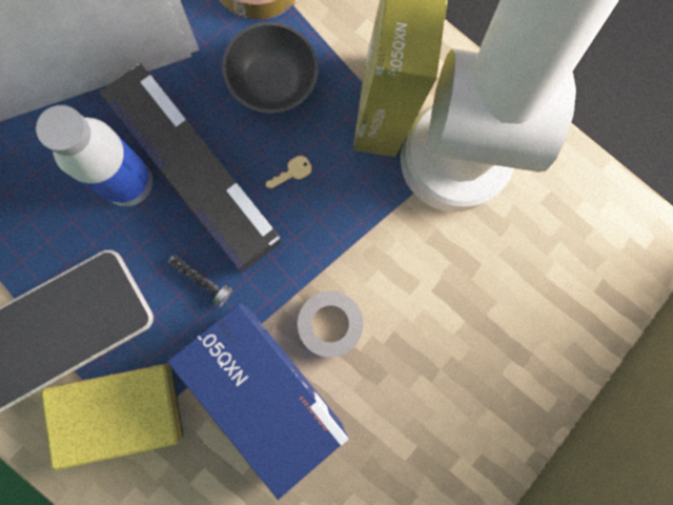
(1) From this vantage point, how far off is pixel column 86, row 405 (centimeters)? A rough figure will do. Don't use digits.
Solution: Forty-eight centimetres
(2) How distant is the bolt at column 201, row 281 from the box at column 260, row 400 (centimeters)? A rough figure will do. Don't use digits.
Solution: Thirteen centimetres
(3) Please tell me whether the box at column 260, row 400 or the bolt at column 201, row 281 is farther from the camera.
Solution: The bolt
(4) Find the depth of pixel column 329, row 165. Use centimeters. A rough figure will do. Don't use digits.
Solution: Fifty-four centimetres
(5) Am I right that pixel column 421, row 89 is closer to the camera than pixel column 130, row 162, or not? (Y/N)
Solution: Y
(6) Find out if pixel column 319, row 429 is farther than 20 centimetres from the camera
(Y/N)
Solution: Y
